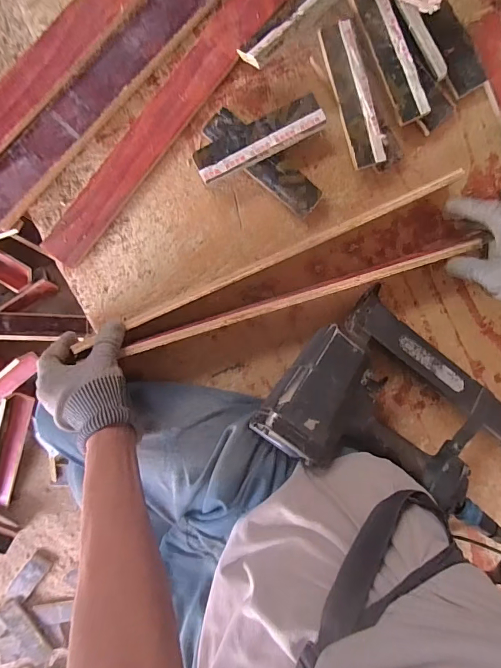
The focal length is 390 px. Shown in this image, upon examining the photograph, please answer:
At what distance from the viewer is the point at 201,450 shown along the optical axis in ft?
1.542

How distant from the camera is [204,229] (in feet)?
1.668

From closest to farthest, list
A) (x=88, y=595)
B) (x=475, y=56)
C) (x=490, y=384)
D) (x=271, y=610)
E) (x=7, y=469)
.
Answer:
1. (x=88, y=595)
2. (x=271, y=610)
3. (x=475, y=56)
4. (x=490, y=384)
5. (x=7, y=469)

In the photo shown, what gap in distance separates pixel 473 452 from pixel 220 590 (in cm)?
38.0

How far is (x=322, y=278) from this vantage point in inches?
20.37

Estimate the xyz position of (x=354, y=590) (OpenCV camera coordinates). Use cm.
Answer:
(8.9, 21.5, 34.0)

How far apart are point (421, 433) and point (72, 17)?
67.1 cm

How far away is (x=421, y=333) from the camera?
52.5cm

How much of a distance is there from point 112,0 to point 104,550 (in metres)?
0.545

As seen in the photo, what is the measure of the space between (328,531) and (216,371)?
0.247 m

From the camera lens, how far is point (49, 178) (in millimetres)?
498

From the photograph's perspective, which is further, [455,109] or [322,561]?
[455,109]

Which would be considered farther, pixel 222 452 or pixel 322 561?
pixel 222 452

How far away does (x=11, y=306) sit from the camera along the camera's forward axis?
1138 millimetres

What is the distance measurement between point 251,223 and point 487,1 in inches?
15.51

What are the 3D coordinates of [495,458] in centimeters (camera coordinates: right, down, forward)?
(35.2, 17.8, 54.9)

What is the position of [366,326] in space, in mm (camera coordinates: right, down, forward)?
(144, -11, 476)

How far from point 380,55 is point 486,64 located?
14.0 cm

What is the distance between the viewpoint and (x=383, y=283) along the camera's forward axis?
507 millimetres

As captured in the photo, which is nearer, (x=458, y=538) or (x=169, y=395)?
(x=169, y=395)

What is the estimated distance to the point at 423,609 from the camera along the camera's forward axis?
1.006 ft

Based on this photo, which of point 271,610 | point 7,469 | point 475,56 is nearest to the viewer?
point 271,610

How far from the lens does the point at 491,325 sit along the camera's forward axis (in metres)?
0.518
